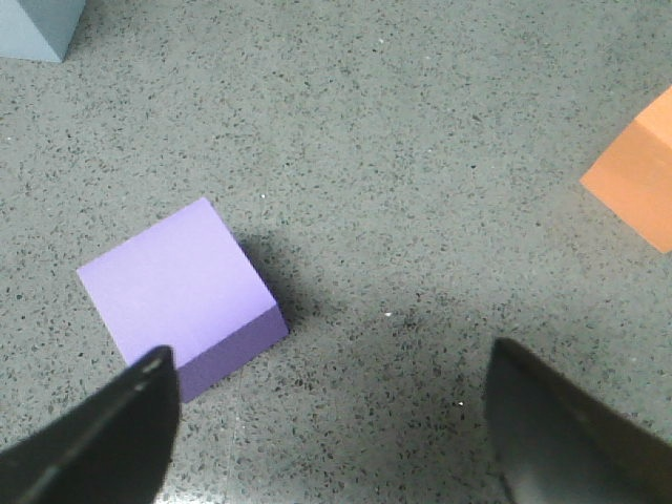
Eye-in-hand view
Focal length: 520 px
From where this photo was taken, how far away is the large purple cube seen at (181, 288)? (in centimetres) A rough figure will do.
21 centimetres
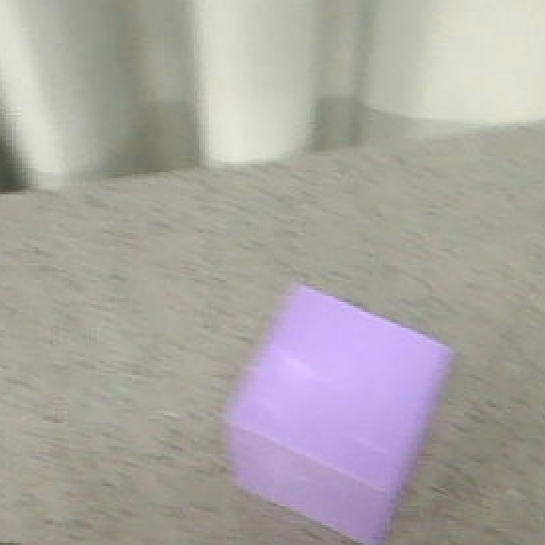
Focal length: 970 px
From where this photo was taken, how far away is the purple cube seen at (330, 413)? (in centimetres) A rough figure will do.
32 centimetres
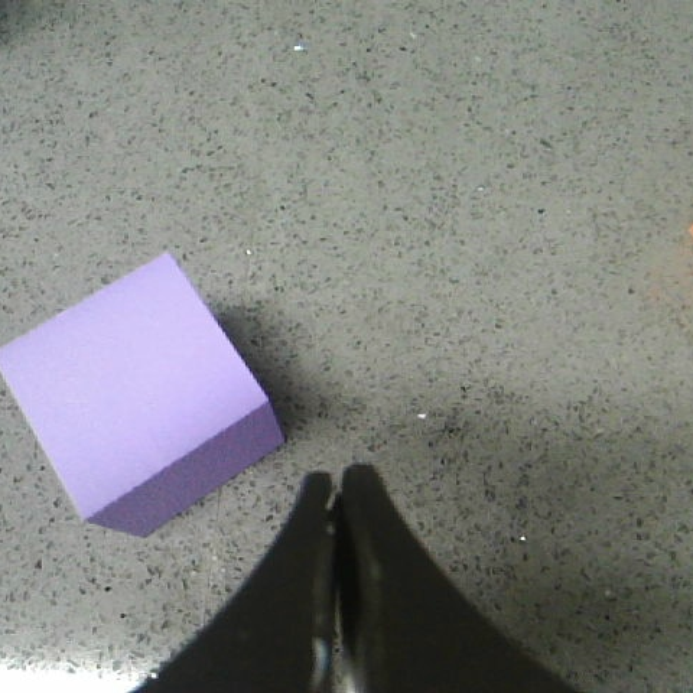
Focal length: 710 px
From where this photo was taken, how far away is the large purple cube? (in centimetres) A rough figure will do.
21 centimetres
